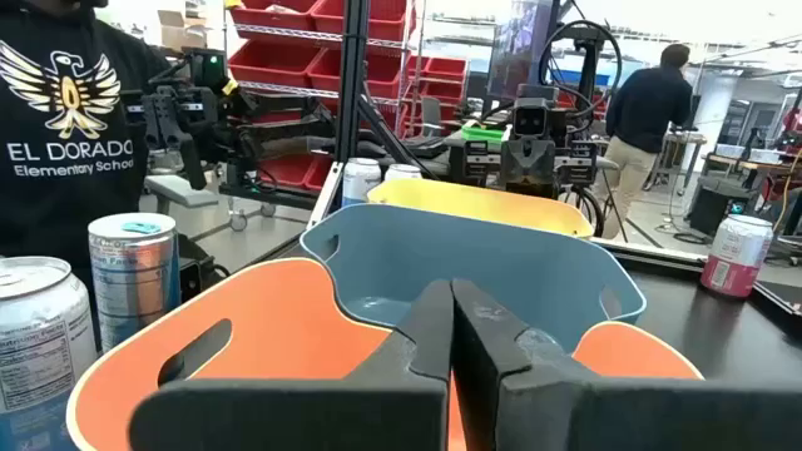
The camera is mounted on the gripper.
**Compute the distance from the fingertips to the blue bin at (389,248). Roughly is fine.**
It measures 338 mm.

**Exercise: find the lateral displacement from the fingertips to the soda can at (48,352). Roughly is fine.**
It's 209 mm left.

**Would the gripper still be short of the soda can at (48,352) after advancing 50 mm in the direction it points? Yes or no?**
Yes.

